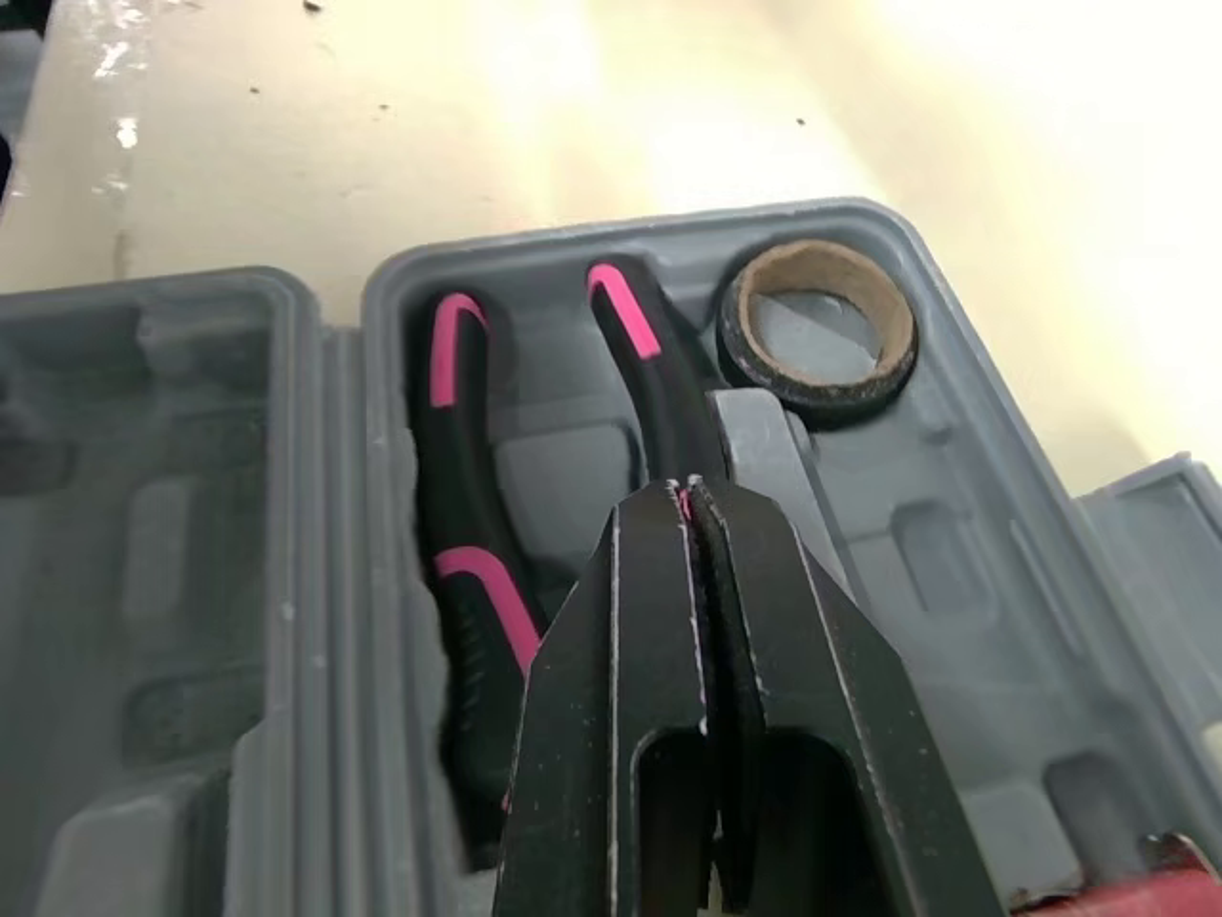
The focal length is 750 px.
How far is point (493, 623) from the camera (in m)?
0.117
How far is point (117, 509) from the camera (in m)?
0.138
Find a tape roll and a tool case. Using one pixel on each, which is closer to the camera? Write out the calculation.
Tape roll: pixel (812, 266), depth ≈ 15.8 cm
Tool case: pixel (222, 660), depth ≈ 12.3 cm
Comparison: 12.3 < 15.8
Closer: tool case
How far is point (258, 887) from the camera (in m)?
0.100
